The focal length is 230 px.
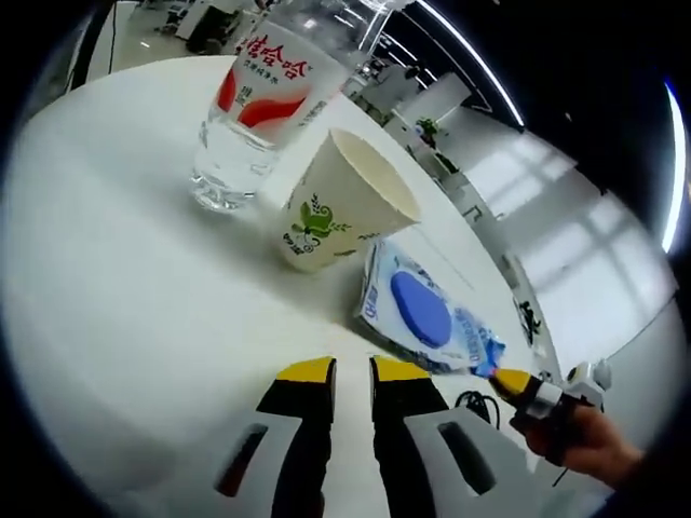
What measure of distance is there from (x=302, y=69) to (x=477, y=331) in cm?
33.2

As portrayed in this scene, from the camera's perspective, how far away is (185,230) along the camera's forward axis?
0.107 m

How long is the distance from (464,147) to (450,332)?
5.484 meters

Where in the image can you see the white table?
[119, 281]

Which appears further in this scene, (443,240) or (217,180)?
(443,240)

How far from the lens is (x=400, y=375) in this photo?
0.078 meters

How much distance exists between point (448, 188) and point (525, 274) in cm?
162.0

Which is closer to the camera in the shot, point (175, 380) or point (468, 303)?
point (175, 380)

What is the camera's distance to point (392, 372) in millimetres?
81

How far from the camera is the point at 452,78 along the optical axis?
4143 mm

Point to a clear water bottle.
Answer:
(270, 97)

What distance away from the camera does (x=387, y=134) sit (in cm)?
75.3

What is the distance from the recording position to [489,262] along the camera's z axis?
975 mm

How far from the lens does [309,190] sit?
118 millimetres

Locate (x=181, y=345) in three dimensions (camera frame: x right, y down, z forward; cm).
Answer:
(-8.0, 4.1, 7.9)

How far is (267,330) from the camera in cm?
11.7

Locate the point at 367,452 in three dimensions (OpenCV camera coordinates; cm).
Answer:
(0.9, 12.8, 10.9)

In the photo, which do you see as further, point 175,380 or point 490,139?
point 490,139

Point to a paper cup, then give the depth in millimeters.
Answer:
(340,204), 111 millimeters

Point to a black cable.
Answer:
(475,405)

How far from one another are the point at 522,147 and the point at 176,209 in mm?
4974
